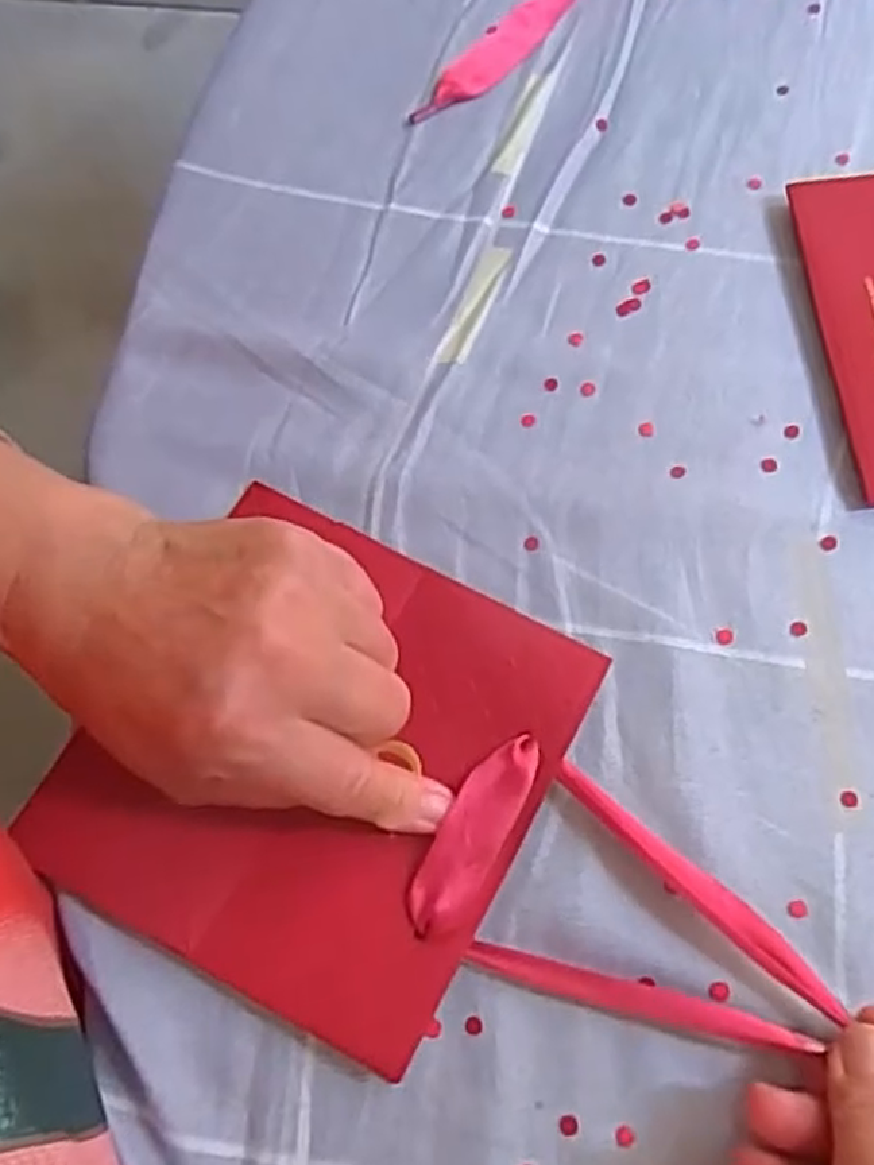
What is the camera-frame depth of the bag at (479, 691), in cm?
28.3
